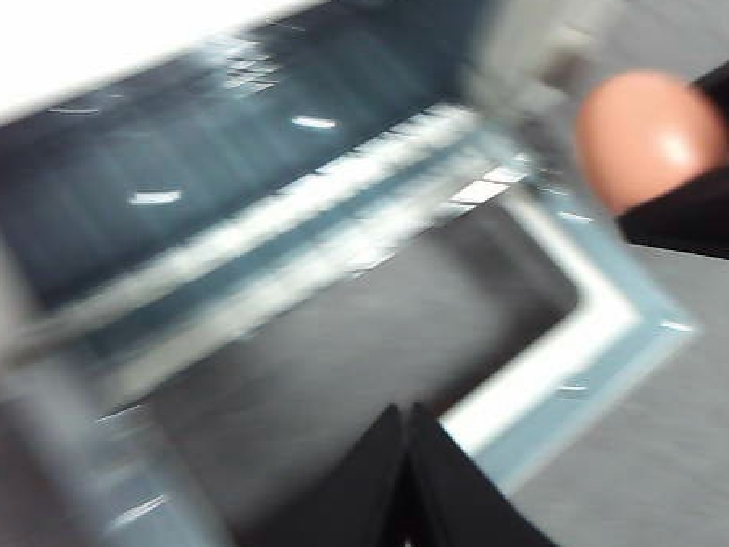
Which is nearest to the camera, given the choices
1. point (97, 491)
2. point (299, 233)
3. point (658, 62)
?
point (97, 491)

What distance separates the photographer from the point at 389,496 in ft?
0.318

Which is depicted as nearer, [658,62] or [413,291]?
[413,291]

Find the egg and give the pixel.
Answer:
(652, 137)

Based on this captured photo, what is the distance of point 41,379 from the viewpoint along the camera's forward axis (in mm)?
359

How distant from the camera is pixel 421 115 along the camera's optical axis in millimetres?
441

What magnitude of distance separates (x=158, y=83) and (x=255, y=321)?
0.479ft

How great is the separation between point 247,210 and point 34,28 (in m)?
0.209

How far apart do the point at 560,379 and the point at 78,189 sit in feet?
0.902

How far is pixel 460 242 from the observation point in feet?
1.407

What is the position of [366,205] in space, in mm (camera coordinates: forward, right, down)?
(427, 1, -40)

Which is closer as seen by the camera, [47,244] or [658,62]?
[47,244]

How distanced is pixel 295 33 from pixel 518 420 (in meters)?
0.261

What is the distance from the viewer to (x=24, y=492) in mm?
338

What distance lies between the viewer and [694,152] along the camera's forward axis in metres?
0.175

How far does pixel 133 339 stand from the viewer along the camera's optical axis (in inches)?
14.72

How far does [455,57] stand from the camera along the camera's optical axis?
41.9cm

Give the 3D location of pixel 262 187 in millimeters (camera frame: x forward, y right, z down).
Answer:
(408, -57, -48)
